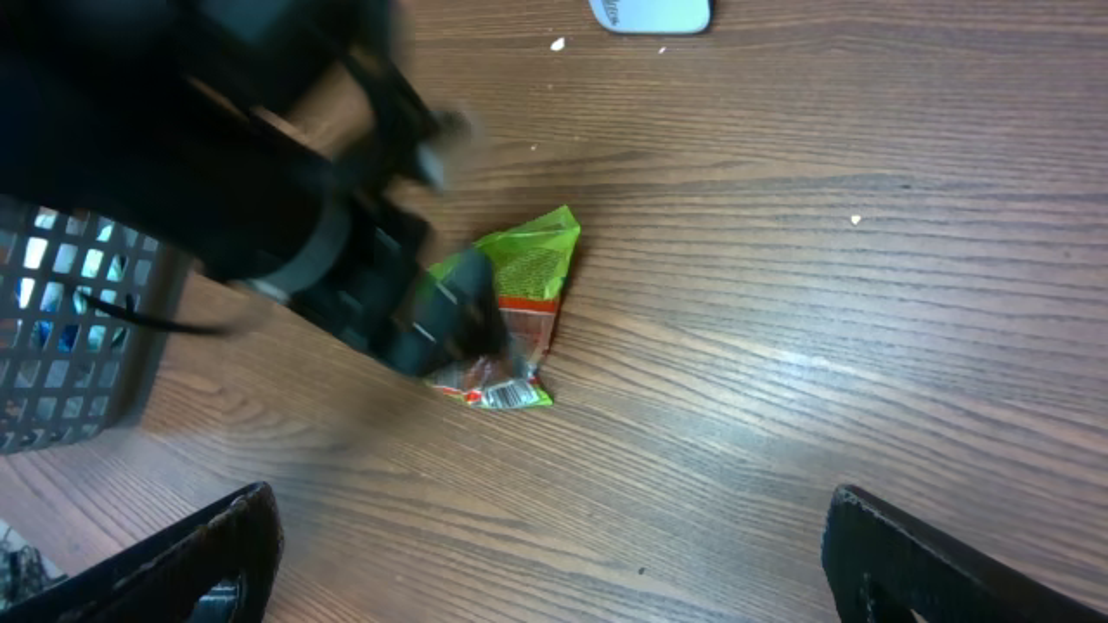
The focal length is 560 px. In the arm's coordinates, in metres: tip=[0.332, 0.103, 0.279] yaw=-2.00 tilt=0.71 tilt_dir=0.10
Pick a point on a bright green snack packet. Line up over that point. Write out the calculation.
Bright green snack packet: at (490, 381)
Where the gripper would land: (733, 435)
Gap right in the image ≈ -0.163 m
Gap up in the image ≈ 0.035 m
Image right, in the arm's axes = (cos(yaw), sin(yaw)) = (cos(-2.00), sin(-2.00)) = (-0.416, -0.909)
Image up, in the arm's axes = (-sin(yaw), cos(yaw)) = (0.909, -0.416)
Move = gap right · image right + gap up · image up = -0.163 · (-0.416, -0.909) + 0.035 · (0.909, -0.416) = (0.100, 0.134) m
Target = tip + move = (0.332, 0.103) + (0.100, 0.134) = (0.432, 0.237) m
Length of the move = √(0.100² + 0.134²) = 0.167 m
Lined up to begin with (within 0.02 m)? 0.167 ≥ 0.02, so no
